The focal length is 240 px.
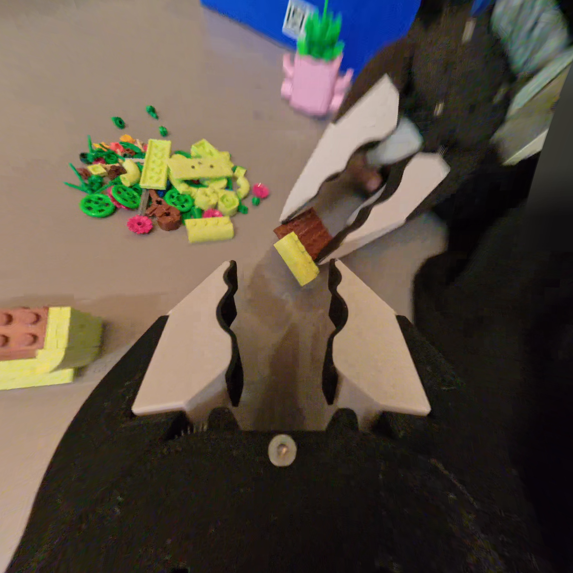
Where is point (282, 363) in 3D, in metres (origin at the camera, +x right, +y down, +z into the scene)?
(-0.003, 0.052, 0.162)

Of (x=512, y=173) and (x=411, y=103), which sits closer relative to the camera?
(x=411, y=103)

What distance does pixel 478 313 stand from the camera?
0.623 ft

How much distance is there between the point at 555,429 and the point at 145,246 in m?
0.265

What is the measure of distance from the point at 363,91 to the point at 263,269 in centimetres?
12.8

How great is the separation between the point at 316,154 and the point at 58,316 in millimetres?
150

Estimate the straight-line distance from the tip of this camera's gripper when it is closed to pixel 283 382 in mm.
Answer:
77

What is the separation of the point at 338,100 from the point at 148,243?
27.7 cm

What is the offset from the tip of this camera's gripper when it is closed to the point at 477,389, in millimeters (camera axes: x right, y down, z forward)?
(129, 84, 10)

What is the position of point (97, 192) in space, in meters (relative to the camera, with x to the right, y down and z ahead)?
(-0.130, -0.065, 0.166)

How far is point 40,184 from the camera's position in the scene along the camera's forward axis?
158 millimetres

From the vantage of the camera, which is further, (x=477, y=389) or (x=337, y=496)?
(x=477, y=389)

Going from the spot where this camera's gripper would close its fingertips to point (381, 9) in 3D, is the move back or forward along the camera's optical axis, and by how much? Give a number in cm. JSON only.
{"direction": "forward", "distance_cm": 15.4}

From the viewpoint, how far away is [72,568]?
0.036 m

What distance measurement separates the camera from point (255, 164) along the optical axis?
23.4 centimetres

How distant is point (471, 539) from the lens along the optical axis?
0.130 feet

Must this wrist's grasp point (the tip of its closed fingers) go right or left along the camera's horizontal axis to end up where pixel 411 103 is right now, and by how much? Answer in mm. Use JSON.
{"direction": "right", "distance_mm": 77}

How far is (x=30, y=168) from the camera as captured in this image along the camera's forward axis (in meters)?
0.160

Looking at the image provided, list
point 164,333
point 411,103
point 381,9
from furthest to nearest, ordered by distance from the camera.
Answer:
point 381,9 → point 411,103 → point 164,333

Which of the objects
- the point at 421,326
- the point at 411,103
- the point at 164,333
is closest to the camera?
the point at 164,333

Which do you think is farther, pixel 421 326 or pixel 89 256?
pixel 421 326

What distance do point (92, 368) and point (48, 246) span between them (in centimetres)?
8.0

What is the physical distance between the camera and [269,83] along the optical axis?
0.302m

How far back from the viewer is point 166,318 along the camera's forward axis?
0.090 m

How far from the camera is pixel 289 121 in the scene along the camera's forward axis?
28.2 centimetres

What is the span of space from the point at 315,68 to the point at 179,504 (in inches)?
13.66

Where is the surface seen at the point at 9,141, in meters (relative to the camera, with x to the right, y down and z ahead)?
(-0.188, -0.099, 0.163)
